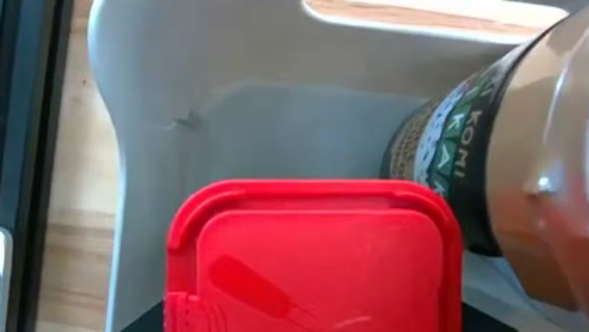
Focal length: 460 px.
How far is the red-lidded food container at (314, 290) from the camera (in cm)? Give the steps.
Physical size ≈ 4.6 cm
Edges: (166, 323), (460, 323)
Size in pixels = 460 − 166 = 294 px
Distance = focal length × physical size / size in pixels = 460 × 4.6 / 294 = 7.2 cm
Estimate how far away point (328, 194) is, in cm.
7.1
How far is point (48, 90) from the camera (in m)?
0.159
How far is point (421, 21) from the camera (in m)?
0.160
